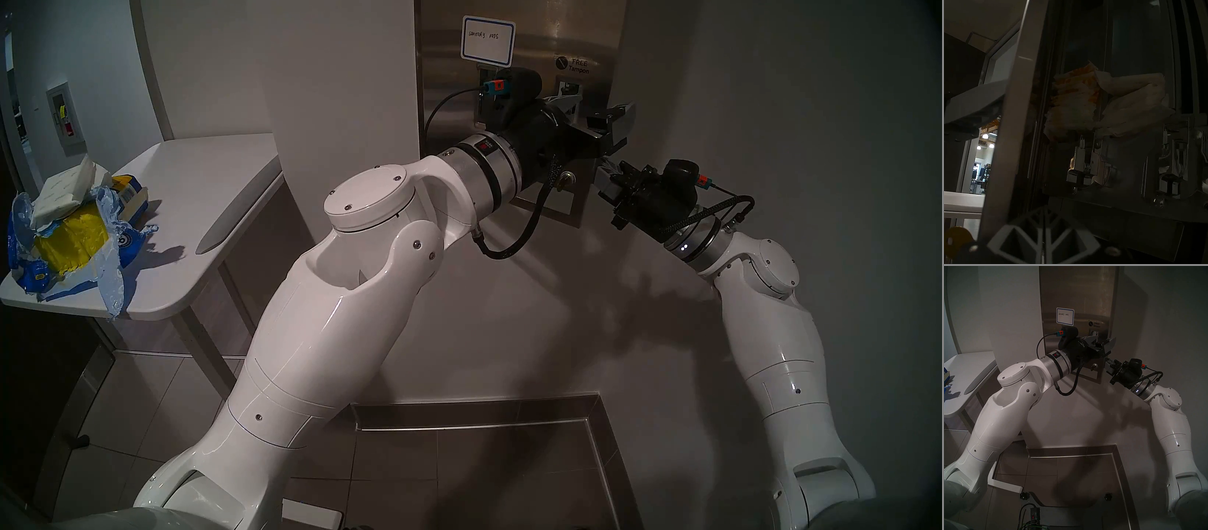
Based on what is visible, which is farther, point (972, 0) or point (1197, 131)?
point (972, 0)

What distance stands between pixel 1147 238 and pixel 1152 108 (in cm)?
15.6

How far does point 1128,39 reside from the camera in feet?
1.13

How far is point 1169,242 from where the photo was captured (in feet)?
0.64

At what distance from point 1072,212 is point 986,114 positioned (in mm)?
216

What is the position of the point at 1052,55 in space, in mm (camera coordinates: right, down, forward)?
(-49, -173, 444)

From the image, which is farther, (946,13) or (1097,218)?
(946,13)

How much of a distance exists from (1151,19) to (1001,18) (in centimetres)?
188.8

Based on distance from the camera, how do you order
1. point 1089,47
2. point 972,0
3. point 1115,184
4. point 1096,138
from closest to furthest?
point 1115,184 → point 1096,138 → point 1089,47 → point 972,0

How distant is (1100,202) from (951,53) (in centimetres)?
208.7

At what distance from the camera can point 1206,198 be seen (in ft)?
0.61

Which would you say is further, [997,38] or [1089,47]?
[997,38]

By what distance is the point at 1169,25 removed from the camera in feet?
0.96

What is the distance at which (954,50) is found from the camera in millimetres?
1749

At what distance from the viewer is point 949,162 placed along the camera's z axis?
5.230ft

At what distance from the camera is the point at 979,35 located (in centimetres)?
192.1

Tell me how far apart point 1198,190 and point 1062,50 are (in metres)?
0.37

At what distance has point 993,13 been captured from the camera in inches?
69.11

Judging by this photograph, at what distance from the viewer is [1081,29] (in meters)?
0.45

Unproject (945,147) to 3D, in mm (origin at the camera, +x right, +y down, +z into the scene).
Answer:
(-1169, 114, 1587)

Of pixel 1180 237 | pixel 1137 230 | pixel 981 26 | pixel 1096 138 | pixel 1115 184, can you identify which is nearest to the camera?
pixel 1180 237

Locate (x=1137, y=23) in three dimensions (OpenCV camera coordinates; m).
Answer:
(0.112, -0.193, 0.356)

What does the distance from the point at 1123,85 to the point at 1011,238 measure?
265 millimetres
